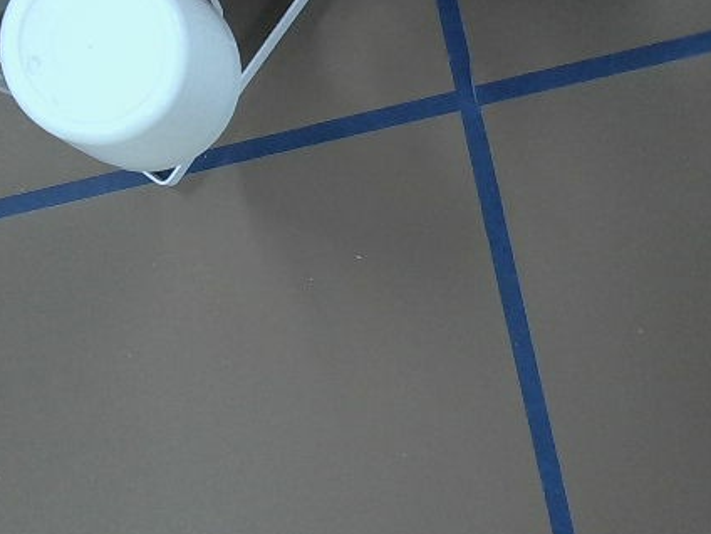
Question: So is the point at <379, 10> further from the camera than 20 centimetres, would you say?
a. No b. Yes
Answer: b

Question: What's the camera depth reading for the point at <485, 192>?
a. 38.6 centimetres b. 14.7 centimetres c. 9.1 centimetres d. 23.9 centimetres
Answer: a

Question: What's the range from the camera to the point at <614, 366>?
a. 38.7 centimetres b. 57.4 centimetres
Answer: a

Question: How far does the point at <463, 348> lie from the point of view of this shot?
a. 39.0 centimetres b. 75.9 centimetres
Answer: a

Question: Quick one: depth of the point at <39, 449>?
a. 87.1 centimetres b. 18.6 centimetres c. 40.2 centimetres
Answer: c

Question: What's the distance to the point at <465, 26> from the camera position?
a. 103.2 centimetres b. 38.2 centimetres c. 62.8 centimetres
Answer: b

